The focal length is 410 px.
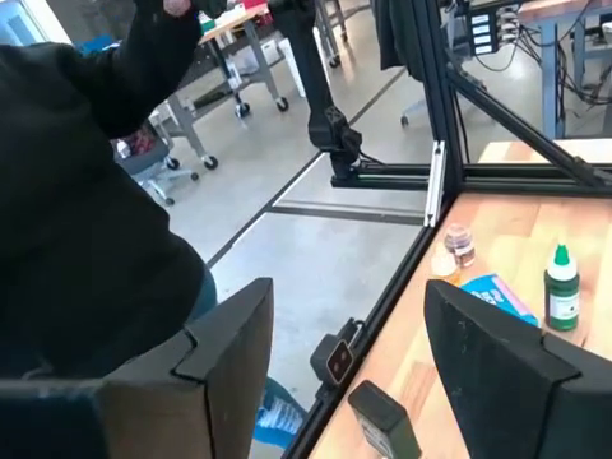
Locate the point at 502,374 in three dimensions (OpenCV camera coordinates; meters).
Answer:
(0.034, 0.025, 0.070)

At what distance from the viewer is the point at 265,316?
95 millimetres

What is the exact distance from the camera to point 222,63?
13.041 feet

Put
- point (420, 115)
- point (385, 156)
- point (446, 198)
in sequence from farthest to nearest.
1. point (420, 115)
2. point (385, 156)
3. point (446, 198)

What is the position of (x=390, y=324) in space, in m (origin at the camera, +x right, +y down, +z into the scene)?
(0.119, 0.133, 0.579)

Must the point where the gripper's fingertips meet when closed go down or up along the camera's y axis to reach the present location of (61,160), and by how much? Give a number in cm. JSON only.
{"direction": "up", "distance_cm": 10.5}

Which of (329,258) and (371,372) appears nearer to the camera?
(371,372)

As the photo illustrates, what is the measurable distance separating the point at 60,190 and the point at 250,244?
78.61 inches

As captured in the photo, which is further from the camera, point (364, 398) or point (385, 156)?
point (385, 156)

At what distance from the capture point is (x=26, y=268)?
1.579 feet

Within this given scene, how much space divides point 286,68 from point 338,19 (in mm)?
956

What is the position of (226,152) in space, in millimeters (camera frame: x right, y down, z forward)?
(-763, -741, 3984)

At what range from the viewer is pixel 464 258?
0.61 m

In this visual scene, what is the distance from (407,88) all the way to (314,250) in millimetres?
2107

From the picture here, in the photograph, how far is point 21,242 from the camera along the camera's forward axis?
479mm

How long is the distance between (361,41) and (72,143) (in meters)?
5.21

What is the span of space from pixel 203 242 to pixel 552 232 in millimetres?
2341

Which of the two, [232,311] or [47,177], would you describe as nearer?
[232,311]

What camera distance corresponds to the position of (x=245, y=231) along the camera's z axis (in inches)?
104.00

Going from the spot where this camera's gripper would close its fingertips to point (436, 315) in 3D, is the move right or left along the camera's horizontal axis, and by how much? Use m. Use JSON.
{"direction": "right", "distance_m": 0.018}

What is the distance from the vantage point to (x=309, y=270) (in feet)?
6.88

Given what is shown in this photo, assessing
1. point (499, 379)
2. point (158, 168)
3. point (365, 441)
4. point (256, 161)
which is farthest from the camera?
point (158, 168)

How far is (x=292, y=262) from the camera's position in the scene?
2.21 m

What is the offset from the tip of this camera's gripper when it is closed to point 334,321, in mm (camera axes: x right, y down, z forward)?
(110, 375, 1654)

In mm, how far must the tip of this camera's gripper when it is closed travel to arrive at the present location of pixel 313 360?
416

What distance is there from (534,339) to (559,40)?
6.492ft

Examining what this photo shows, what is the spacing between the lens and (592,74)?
234.7 centimetres
